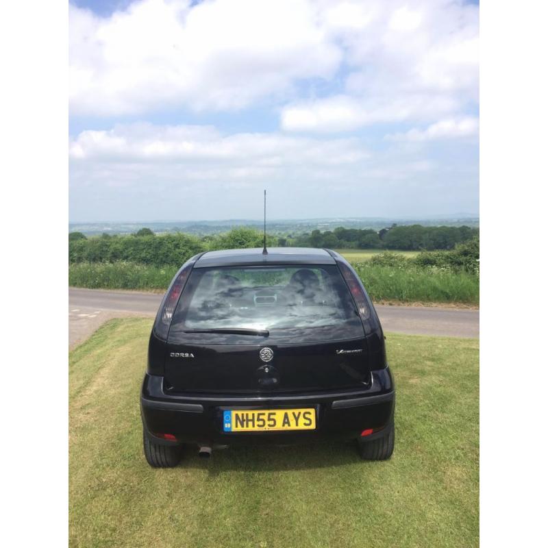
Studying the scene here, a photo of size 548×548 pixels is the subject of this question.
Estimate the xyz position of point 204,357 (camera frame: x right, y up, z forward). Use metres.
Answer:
(-0.43, -0.52, 2.96)

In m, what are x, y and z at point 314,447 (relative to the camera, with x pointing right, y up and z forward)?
(0.31, -1.35, 3.70)

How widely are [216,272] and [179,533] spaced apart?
63.9 inches

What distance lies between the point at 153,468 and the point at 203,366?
1.05 meters

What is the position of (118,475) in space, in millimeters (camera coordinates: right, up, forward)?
(-1095, -1424, 3346)

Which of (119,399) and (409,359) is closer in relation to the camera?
(119,399)

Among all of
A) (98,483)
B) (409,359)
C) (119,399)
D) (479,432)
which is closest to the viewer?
(98,483)

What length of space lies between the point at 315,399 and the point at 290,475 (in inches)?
27.7

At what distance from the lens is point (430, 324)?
35.2 feet

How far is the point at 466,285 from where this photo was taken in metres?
14.7

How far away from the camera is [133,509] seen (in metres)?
2.91

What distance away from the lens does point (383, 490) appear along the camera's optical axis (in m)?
3.04

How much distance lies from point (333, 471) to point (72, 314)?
12429 mm

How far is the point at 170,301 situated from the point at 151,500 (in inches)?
50.1

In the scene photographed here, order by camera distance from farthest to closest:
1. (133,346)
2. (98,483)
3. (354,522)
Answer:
(133,346) → (98,483) → (354,522)

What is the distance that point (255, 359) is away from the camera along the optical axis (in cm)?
293

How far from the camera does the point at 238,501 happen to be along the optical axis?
2.97 metres

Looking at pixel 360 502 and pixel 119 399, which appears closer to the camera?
pixel 360 502

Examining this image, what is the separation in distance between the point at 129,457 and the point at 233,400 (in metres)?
1.27

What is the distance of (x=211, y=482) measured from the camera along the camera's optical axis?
3209 millimetres

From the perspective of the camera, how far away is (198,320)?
307 centimetres

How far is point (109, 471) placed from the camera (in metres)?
3.41

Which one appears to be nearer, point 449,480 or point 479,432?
point 449,480
